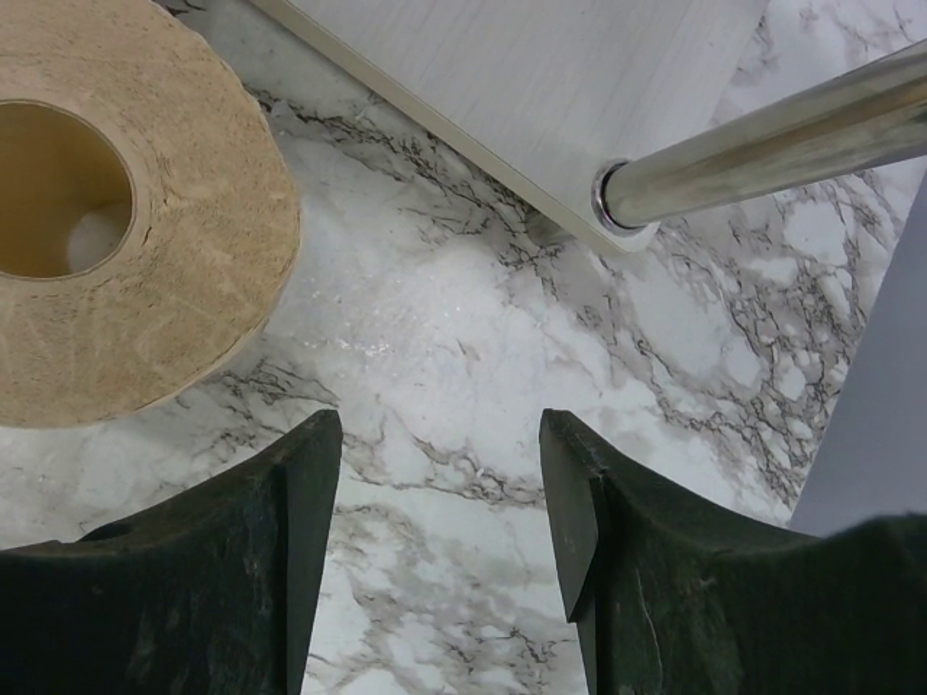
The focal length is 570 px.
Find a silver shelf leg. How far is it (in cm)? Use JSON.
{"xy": [782, 138], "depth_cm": 14.8}
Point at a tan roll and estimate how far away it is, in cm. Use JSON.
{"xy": [147, 246], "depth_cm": 13.6}
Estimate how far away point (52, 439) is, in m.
0.220
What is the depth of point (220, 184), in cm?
14.1
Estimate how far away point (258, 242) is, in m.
0.145
